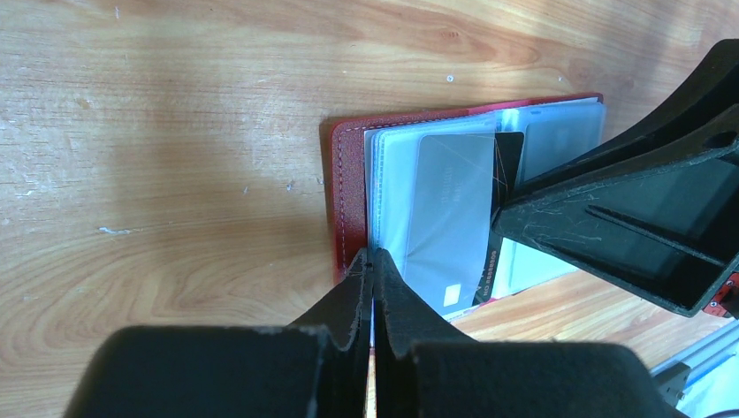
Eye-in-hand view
the depth at the greyish card @ (453, 208)? -> ~0.158 metres
Find the depth of the surface at (546, 313). -> ~0.243 metres
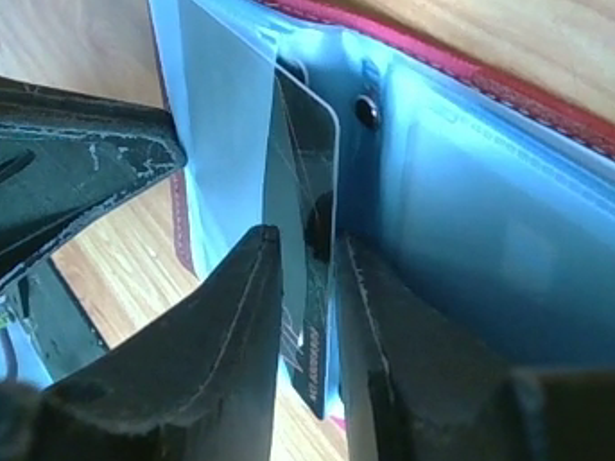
the depth at the surface at (99, 304)? -> ~0.350 metres
Find the depth of the surface at (207, 454). -> ~0.066 metres
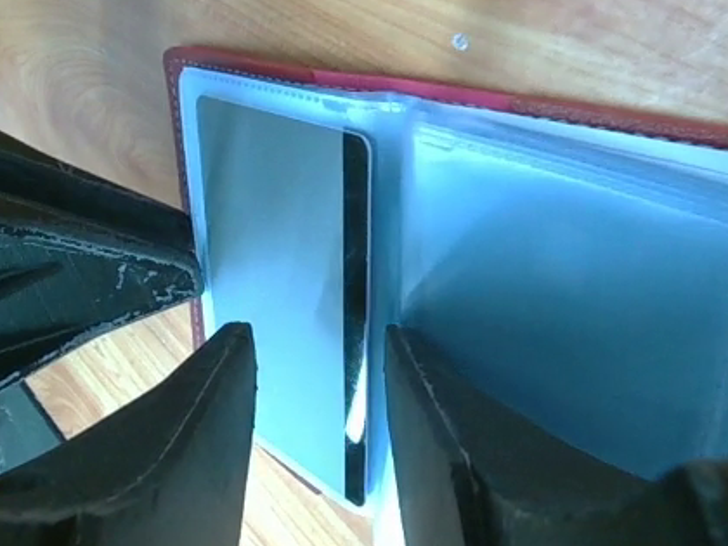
the depth at the greyish credit card @ (269, 255)? -> ~0.168 metres
Find the depth of the surface at (73, 299). -> ~0.172 metres
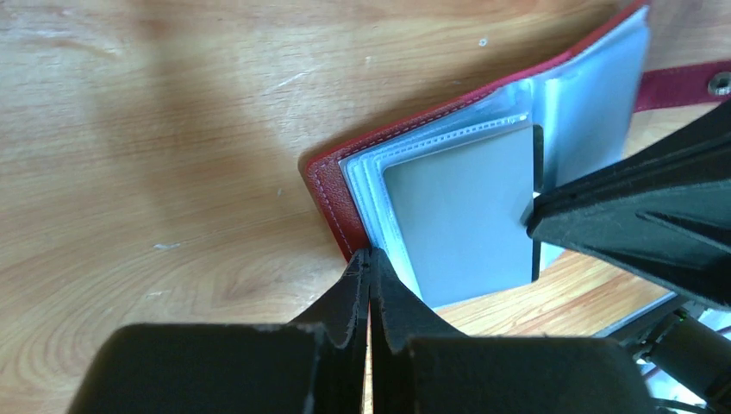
the depth at the surface at (485, 269)? -> ~0.156 metres
Find the depth of the cover @ (332, 194). -> ~0.129 metres
